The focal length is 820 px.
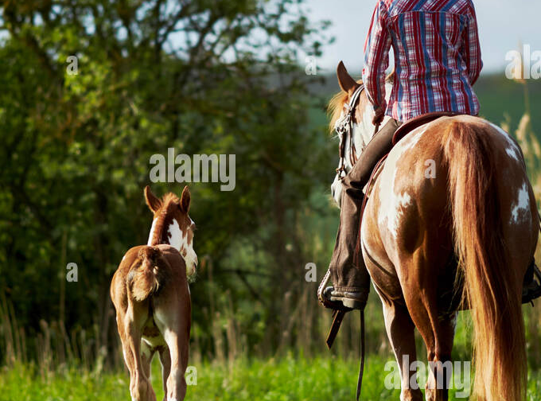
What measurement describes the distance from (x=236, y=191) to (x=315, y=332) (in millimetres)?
2626

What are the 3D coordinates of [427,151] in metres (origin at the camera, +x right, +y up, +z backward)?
(0.85, 0.26, -4.54)

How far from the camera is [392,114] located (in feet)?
17.5

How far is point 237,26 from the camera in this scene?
12.6 m

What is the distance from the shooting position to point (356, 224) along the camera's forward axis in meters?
5.54

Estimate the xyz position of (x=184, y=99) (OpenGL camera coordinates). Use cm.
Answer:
(-133, 155, -1257)

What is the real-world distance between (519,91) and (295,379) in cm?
1848

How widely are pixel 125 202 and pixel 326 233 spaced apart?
345 cm

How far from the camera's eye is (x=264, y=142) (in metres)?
12.9

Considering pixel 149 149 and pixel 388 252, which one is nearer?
pixel 388 252

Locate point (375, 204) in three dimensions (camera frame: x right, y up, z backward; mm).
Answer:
(622, -27, -4949)

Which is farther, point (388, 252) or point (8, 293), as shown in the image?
point (8, 293)

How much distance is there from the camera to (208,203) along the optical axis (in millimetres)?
12941

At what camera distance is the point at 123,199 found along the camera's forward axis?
12.5m

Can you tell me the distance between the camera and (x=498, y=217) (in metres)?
4.34

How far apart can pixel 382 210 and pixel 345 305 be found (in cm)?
110

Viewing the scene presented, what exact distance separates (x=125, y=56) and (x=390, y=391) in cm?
705

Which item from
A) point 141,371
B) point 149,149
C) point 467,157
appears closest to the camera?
point 467,157

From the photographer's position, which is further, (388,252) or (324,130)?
(324,130)

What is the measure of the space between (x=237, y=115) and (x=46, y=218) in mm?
3437

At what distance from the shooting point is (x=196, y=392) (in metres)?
8.81

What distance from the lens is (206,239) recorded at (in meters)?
13.4

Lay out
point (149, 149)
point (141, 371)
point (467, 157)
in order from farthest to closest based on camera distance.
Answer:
point (149, 149), point (141, 371), point (467, 157)
